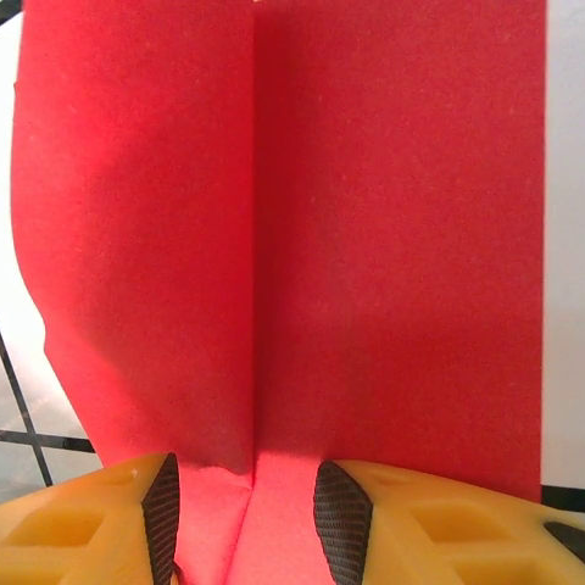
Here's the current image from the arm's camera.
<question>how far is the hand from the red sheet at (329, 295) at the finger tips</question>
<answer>0.039 m</answer>
